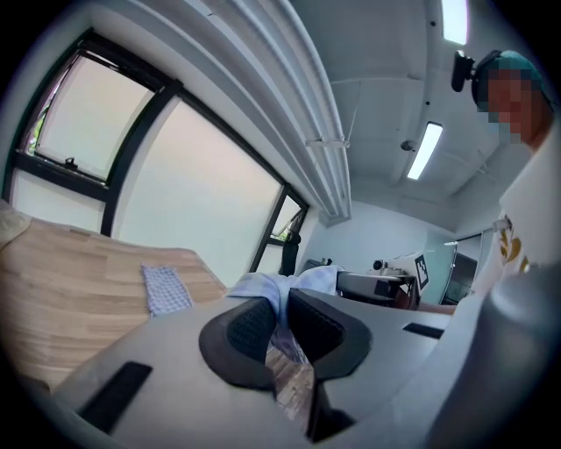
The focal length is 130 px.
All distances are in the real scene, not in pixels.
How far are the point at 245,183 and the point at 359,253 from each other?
287.0 cm

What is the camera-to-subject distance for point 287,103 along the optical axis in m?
0.804

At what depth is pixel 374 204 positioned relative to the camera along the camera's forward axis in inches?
119.38

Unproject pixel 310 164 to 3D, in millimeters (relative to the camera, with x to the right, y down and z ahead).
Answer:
(395, -811, 1681)

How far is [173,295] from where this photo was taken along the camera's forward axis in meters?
0.354

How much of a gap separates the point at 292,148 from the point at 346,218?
255.1cm

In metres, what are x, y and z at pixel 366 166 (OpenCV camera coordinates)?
(2.175, -1.483, 2.880)

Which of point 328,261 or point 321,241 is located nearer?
point 328,261

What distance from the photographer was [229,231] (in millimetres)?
1469

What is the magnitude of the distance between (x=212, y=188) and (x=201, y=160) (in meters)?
0.280

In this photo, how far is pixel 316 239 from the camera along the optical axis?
3.055m

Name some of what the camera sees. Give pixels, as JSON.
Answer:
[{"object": "table", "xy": [62, 272]}, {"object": "pants", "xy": [262, 288]}]

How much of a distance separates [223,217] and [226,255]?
0.493 m

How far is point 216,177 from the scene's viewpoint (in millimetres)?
1161

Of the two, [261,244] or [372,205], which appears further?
[372,205]

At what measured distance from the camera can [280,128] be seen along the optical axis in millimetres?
1123

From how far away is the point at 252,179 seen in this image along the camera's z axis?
4.974 ft

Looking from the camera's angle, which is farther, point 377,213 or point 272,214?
point 377,213
